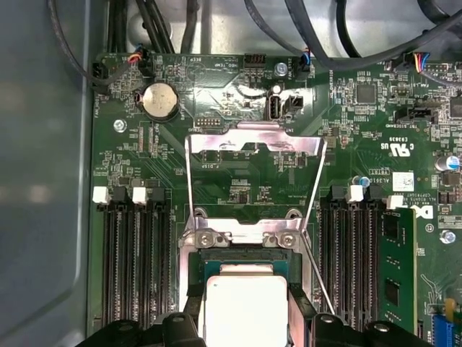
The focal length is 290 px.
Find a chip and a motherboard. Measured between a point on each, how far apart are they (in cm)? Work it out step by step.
Chip: pixel (364, 90), depth ≈ 17.1 cm
Motherboard: pixel (384, 227), depth ≈ 15.8 cm
Difference across the image ≈ 8.0 cm
Depth difference = 17.1 − 15.8 = 1.3 cm
Distance = √(difference across the image² + depth difference²) = √(8.0² + 1.3²) = 8.1 cm
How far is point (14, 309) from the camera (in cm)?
10.9
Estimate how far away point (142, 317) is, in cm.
16.1
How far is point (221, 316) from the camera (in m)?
0.15
